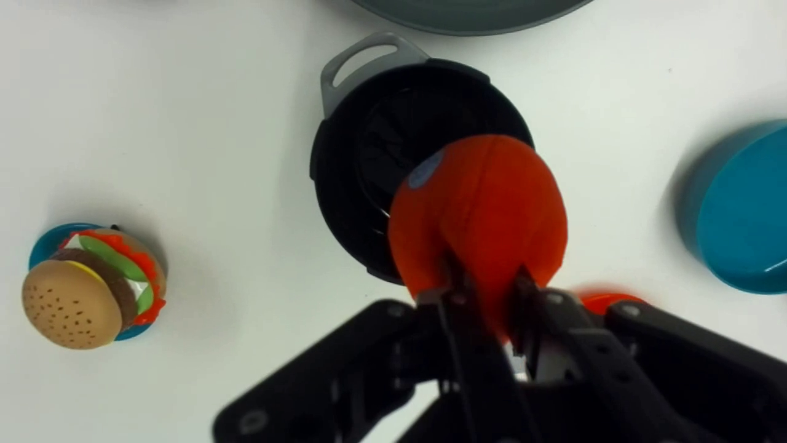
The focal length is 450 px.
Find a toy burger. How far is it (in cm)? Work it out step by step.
Position in the image: (94, 288)
Edges: (88, 348), (100, 227)
Span in pixels = √((100 − 88)² + (348 − 227)²) = 122 px
Actual span ≈ 8.0 cm
Distance from the camera = focal length × actual span / span in pixels = 450 × 8.0 / 122 = 29.5 cm
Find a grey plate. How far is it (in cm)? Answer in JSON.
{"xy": [452, 22], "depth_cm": 25.9}
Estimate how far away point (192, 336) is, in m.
0.366
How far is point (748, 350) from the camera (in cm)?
10.5
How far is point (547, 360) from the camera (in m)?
0.124
